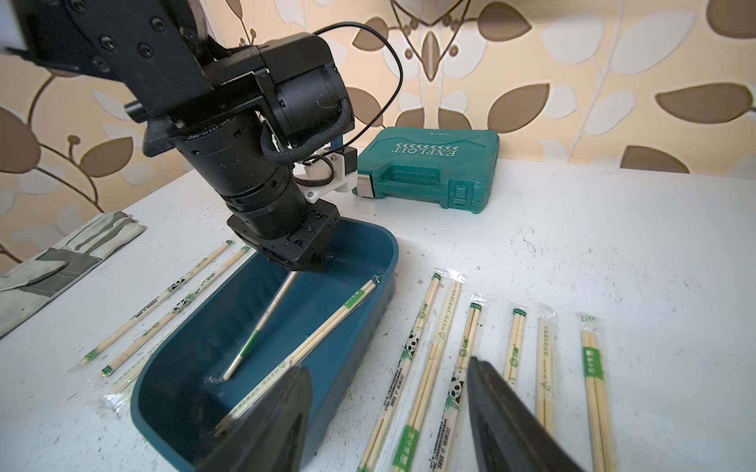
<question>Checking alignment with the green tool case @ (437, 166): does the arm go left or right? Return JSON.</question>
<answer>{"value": "right"}</answer>
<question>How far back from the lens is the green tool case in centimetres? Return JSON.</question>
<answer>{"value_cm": 43.7}</answer>
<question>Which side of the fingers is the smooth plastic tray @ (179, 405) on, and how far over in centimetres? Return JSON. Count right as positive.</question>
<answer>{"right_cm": -19.5}</answer>
